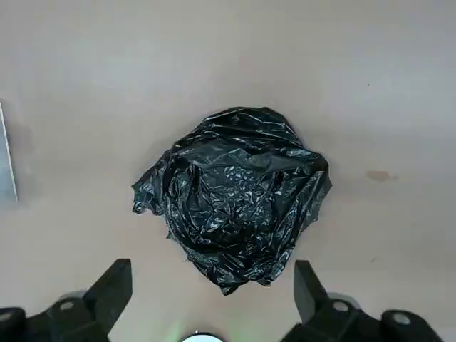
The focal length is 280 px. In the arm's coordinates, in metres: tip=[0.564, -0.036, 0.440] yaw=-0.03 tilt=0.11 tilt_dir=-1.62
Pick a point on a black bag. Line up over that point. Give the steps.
Black bag: pixel (238, 188)
Where the gripper would land: (227, 162)
Error right in the picture ≈ 0.018 m
Error up in the picture ≈ -0.081 m
Picture right, in the arm's axes = (cos(yaw), sin(yaw)) = (cos(-0.03), sin(-0.03)) = (1.000, -0.030)
Picture up, in the arm's axes = (-sin(yaw), cos(yaw)) = (0.030, 1.000)
Move = error right × picture right + error up × picture up = 0.018 × (1.000, -0.030) + (-0.081) × (0.030, 1.000) = (0.016, -0.082) m
Target = tip + move = (0.564, -0.036) + (0.016, -0.082) = (0.580, -0.118) m
Distance to move = √(0.016² + (-0.082)²) = 0.084 m
Lined up before moving (within 0.02 m)? 0.084 ≥ 0.02, so no
